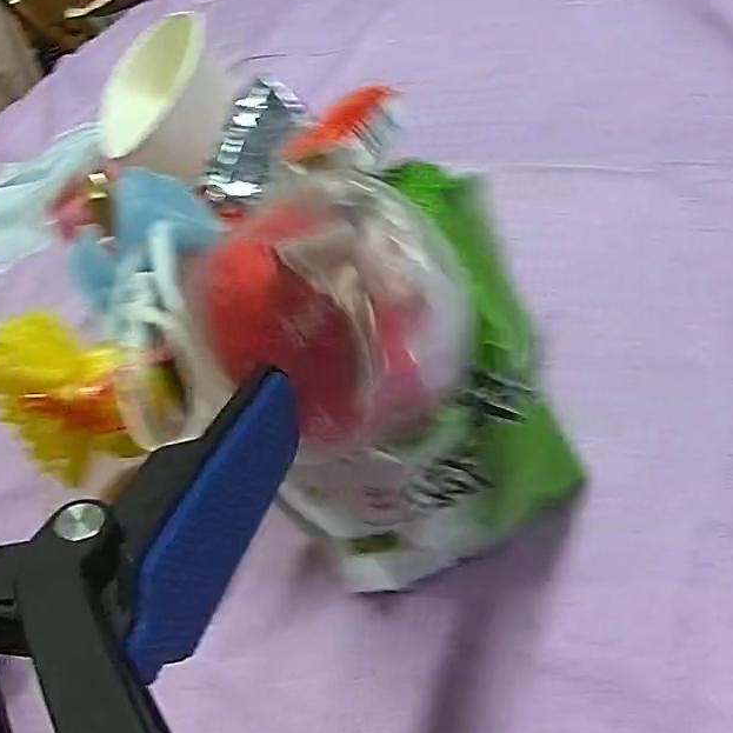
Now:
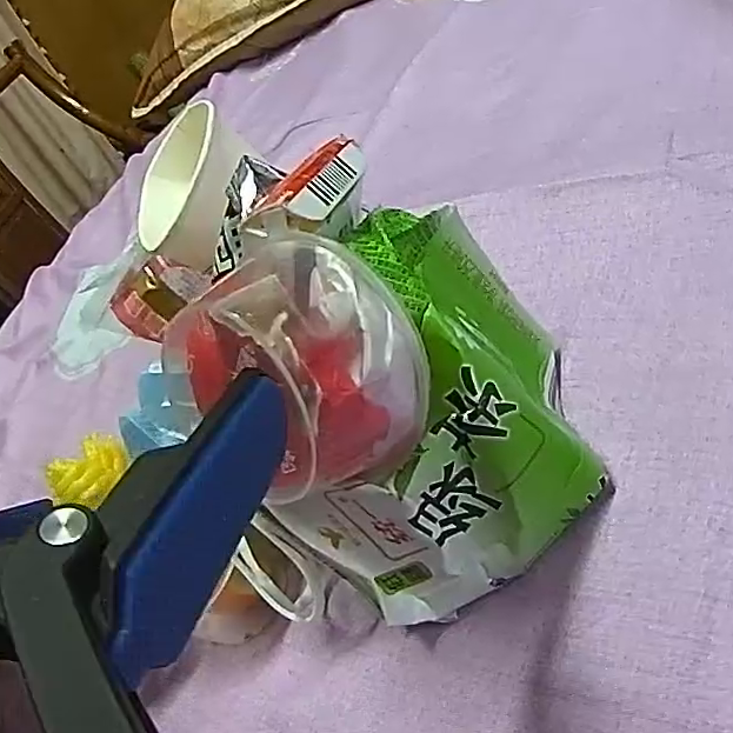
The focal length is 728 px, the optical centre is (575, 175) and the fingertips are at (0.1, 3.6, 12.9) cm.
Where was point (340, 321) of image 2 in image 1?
[407, 282]
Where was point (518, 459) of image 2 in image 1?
[517, 441]
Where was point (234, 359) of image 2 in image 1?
[291, 309]
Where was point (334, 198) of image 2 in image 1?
[375, 147]
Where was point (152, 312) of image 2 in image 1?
[93, 222]
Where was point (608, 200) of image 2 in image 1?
[592, 191]
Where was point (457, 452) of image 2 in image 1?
[469, 429]
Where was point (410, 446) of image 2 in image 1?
[426, 417]
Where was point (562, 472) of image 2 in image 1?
[546, 453]
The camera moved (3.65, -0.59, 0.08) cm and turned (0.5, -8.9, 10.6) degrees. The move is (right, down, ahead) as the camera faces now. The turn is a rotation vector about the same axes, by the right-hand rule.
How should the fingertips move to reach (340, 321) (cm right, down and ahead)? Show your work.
Match in image 1: (407, 282)
Lens distortion: small
Corrected for the turn = (407, 282) rotated by (-0.5, 8.9, -10.6) degrees = (545, 304)
Shift in x = 545 - 340 = 205 px
Pixels from centre = 545 - 575 = -30 px
Depth = (focal length * move right - pixels from centre * move ahead) / shift = (728 * 3.65 - (-30) * 0.08) / 205 = (2657.2 - (-2.4)) / 205 = 2659.6 / 205 = 13.0 cm
Right of the camera ≈ -4.4 cm
Down from the camera ≈ 2.8 cm
From the fingertips = (right, down, depth) - fingertips = (-4.4, 2.8, 13.0) - (0.1, 3.6, 12.9) = (-4.5, -0.8, 0.1) cm
Would the fingertips close on that exact spot? maybe
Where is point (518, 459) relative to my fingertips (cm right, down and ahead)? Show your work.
Match in image 1: (517, 441)
Lens distortion: significant, but it mostly cancels in the depth
Corrected for the turn = (517, 441) rotated by (-0.5, 8.9, -10.6) degrees = (681, 445)
Shift in x = 681 - 518 = 163 px
Pixels from centre = 681 - 575 = 106 px
Depth = (focal length * move right - pixels from centre * move ahead) / shift = (728 * 3.65 - 106 * 0.08) / 163 = (2657.2 - 8.48) / 163 = 2648.72 / 163 = 16.2 cm
Right of the camera ≈ -1.4 cm
Down from the camera ≈ 6.7 cm
From the fingertips = (right, down, depth) - fingertips = (-1.4, 6.7, 16.2) - (0.1, 3.6, 12.9) = (-1.5, 3.1, 3.3) cm
Would the fingertips close on that exact spot? no
